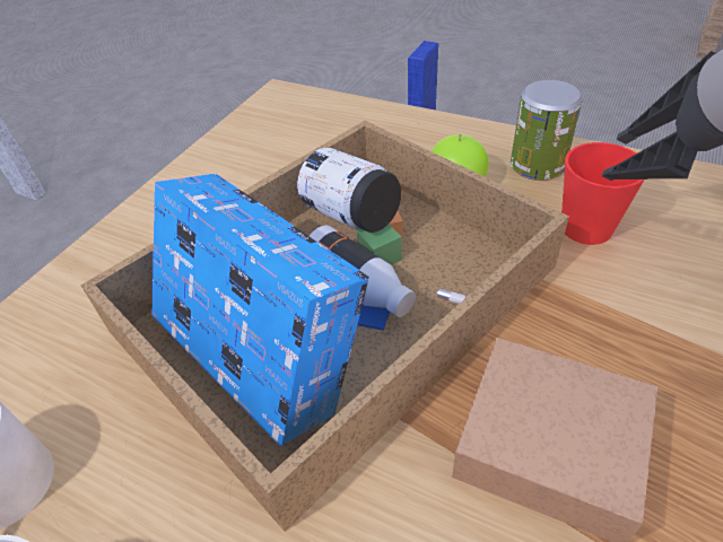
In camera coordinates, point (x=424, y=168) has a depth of 27 in.
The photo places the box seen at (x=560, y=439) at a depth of 17 in.
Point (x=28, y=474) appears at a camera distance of 18 in.
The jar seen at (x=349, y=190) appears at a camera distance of 23 in.
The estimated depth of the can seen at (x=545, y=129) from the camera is 27 in.
